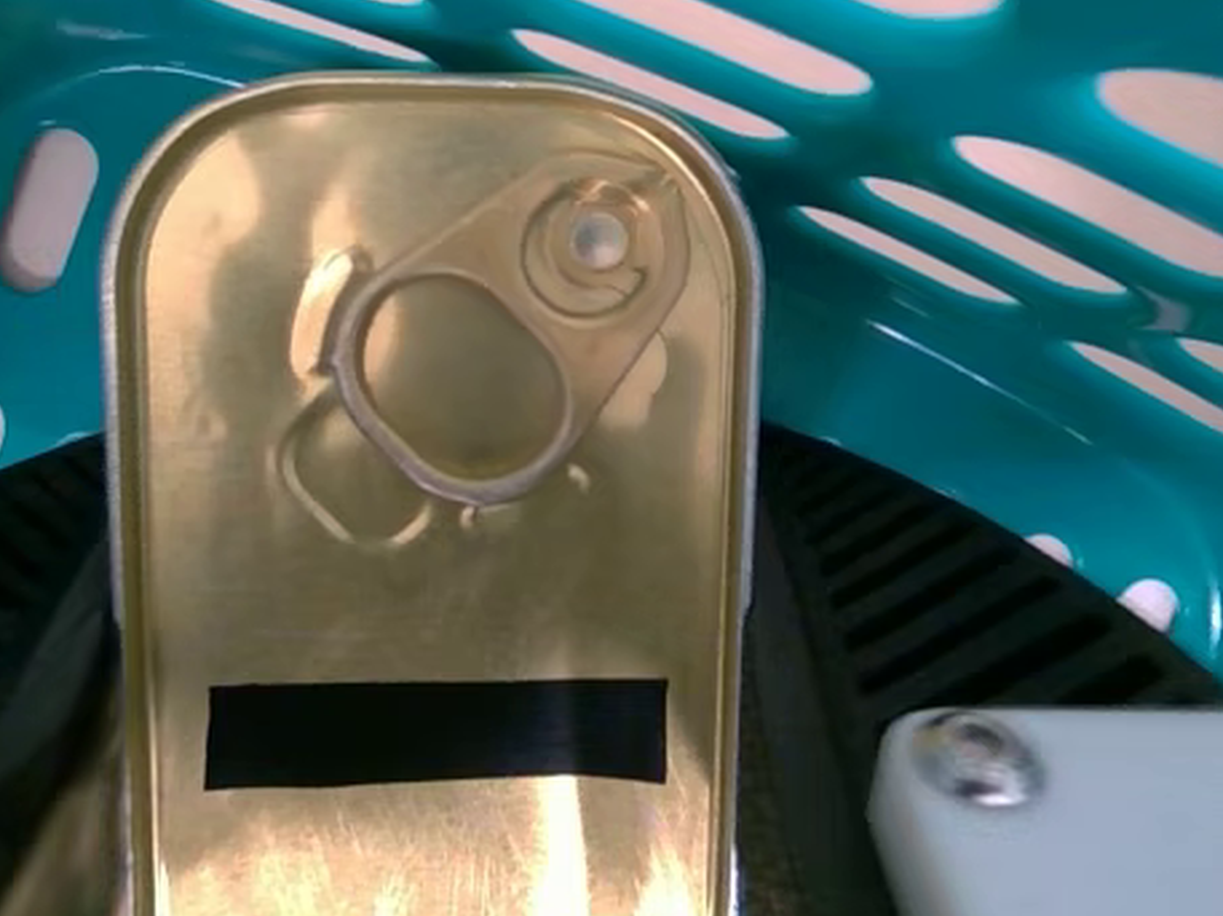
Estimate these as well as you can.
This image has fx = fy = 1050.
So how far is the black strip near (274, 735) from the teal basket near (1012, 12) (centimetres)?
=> Approx. 8.1 cm
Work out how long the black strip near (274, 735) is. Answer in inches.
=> Approx. 1.6 in
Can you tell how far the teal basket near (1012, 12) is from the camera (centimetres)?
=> Approx. 5.6 cm
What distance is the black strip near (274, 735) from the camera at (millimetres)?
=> Approx. 93 mm
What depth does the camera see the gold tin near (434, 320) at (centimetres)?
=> Approx. 9.1 cm
